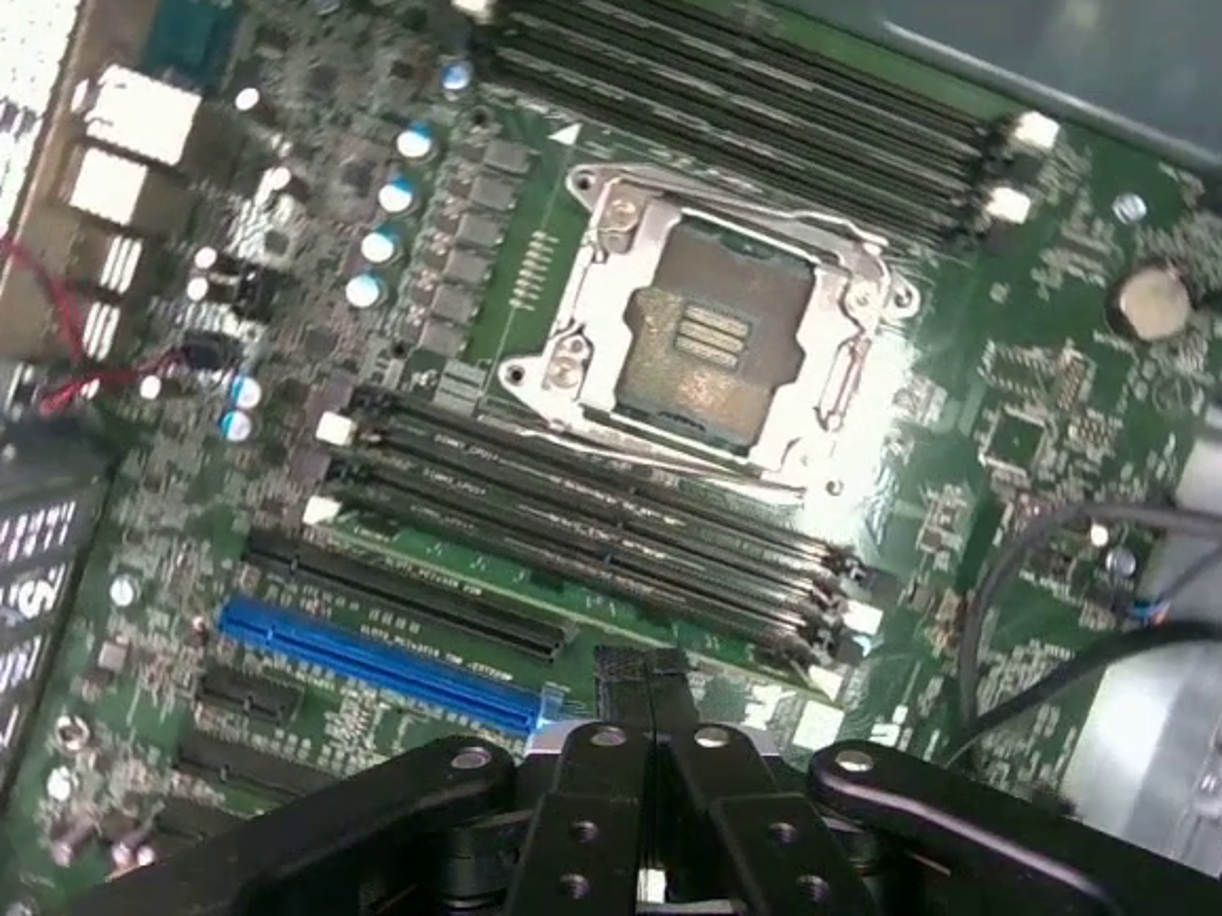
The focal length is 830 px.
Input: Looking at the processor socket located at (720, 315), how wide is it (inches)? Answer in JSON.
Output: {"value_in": 3.3}
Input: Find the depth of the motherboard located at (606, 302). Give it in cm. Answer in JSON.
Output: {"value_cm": 22.1}
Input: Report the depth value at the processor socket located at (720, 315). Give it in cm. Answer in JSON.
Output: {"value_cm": 22.8}
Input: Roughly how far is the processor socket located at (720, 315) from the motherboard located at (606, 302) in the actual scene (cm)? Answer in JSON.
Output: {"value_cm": 3.2}
